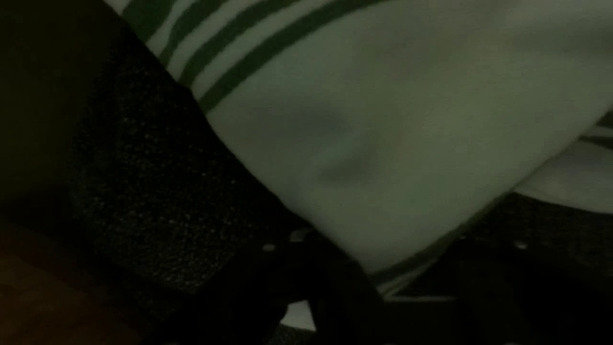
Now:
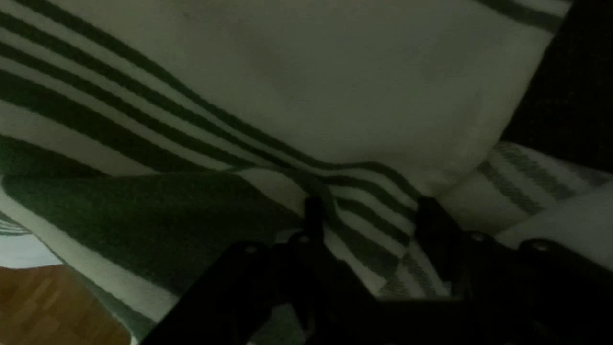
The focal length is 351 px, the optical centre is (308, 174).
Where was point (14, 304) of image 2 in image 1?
out of view
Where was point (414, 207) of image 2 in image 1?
moved
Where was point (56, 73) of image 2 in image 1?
out of view
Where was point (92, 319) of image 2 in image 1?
out of view
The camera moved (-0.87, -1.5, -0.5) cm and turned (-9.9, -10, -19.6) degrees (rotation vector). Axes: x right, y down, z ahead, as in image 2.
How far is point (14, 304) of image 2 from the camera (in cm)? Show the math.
Same point in image 1: out of view, so can't triangulate
Estimated depth ≈ 32.4 cm
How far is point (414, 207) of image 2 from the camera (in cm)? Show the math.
Same point in image 1: it moved, so can't triangulate
Estimated depth ≈ 15.5 cm
